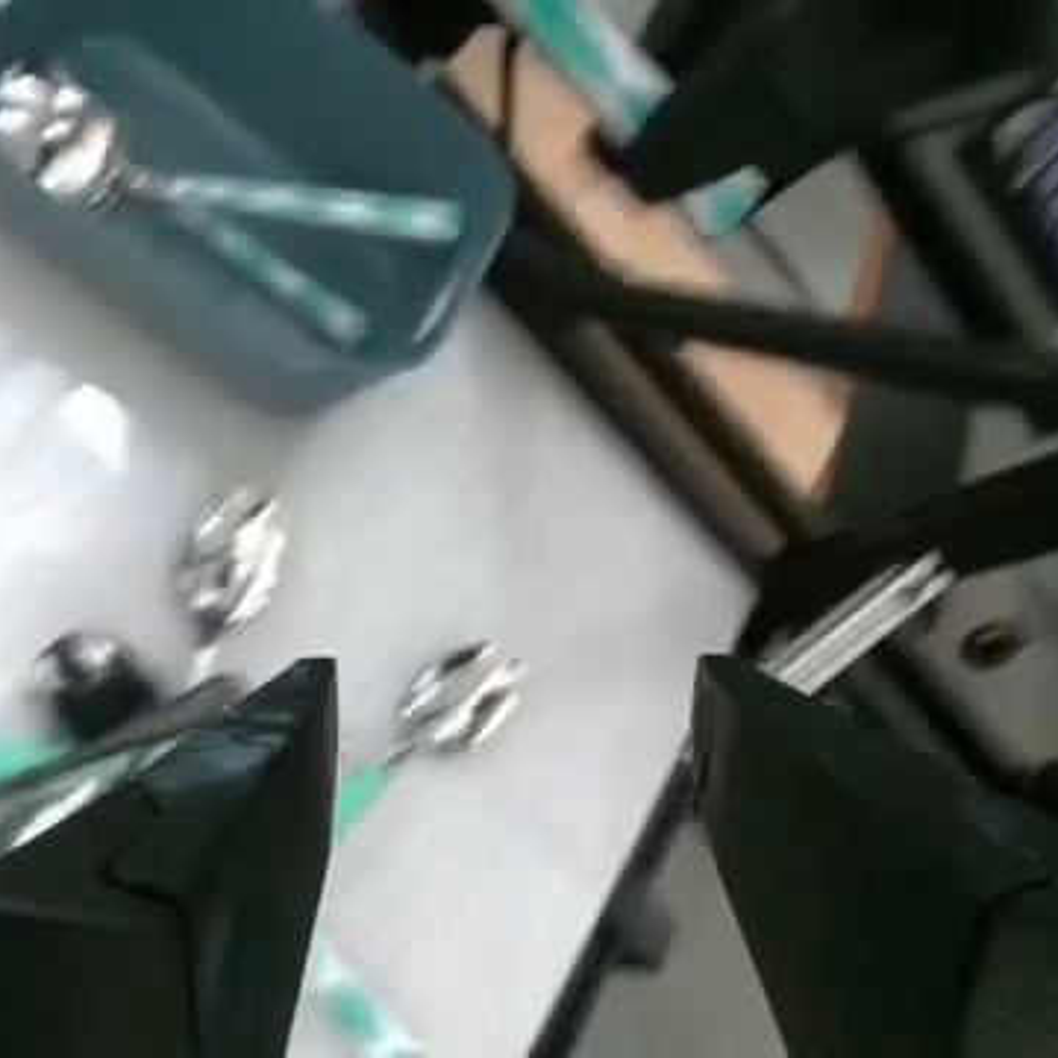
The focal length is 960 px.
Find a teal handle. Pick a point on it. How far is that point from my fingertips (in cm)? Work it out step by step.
Where the fingertips would meet: at (507, 703), depth ≈ 11.0 cm
Teal handle: at (374, 216), depth ≈ 40.8 cm
Ahead = object depth - fingertip depth = 40.8 - 11.0 = 29.8 cm
Right of the fingertips ≈ -2.9 cm
Down from the fingertips ≈ -15.7 cm
Distance = √(ahead² + right² + down²) = √(29.8² + (-2.9)² + (-15.7)²) = 33.8 cm
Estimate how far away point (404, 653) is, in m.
0.413
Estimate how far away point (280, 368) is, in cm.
37.6
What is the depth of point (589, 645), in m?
0.469
